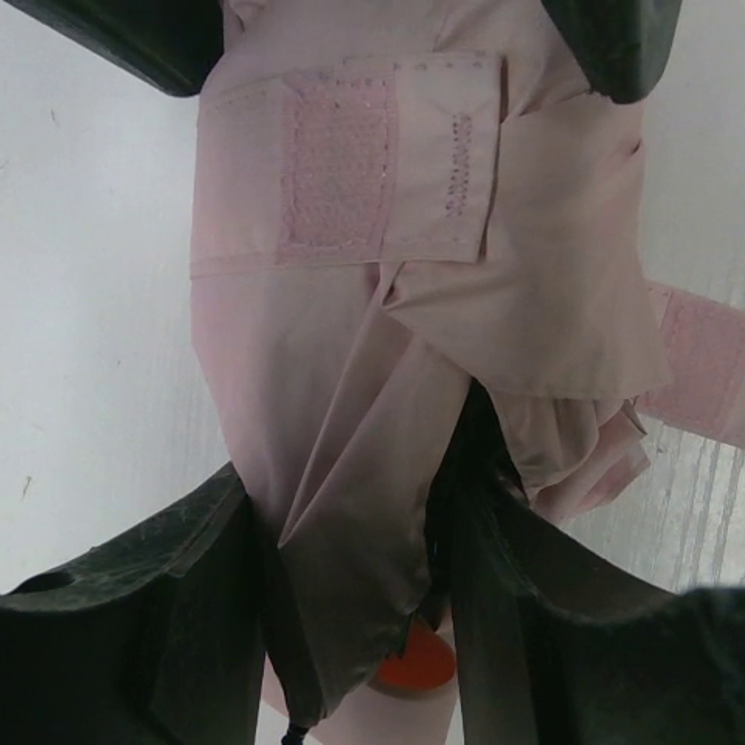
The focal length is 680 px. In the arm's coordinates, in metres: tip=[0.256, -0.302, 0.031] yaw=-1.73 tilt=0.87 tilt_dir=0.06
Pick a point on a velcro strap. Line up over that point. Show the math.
Velcro strap: at (359, 179)
Spot straight below the gripper: (396, 441)
Error right in the picture ≈ 0.013 m, after correcting for the viewing angle (in raw pixels, the point is left of the landing spot)
Error up in the picture ≈ 0.049 m
Picture right, in the arm's axes = (cos(yaw), sin(yaw)) = (cos(-1.73), sin(-1.73)) = (-0.159, -0.987)
Picture up, in the arm's axes = (-sin(yaw), cos(yaw)) = (0.987, -0.159)
Move = error right * picture right + error up * picture up = 0.013 * (-0.159, -0.987) + 0.049 * (0.987, -0.159) = (0.046, -0.021) m
Target = tip + move = (0.256, -0.302) + (0.046, -0.021) = (0.302, -0.323) m
Length of the move = sqrt(0.046^2 + (-0.021)^2) = 0.051 m
Lined up before the move (within 0.02 m)? 0.051 >= 0.02, so no
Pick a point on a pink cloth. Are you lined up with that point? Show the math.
Pink cloth: at (374, 357)
Spot straight below the gripper: (396, 441)
Error right in the picture ≈ 0.016 m, after correcting for the viewing angle (in raw pixels, the point is left of the landing spot)
Error up in the picture ≈ 0.022 m
Picture right, in the arm's axes = (cos(yaw), sin(yaw)) = (cos(-1.73), sin(-1.73)) = (-0.159, -0.987)
Picture up, in the arm's axes = (-sin(yaw), cos(yaw)) = (0.987, -0.159)
Move = error right * picture right + error up * picture up = 0.016 * (-0.159, -0.987) + 0.022 * (0.987, -0.159) = (0.019, -0.019) m
Target = tip + move = (0.256, -0.302) + (0.019, -0.019) = (0.275, -0.321) m
Length of the move = sqrt(0.019^2 + (-0.019)^2) = 0.027 m
Lined up (within 0.02 m)? 0.027 >= 0.02, so no
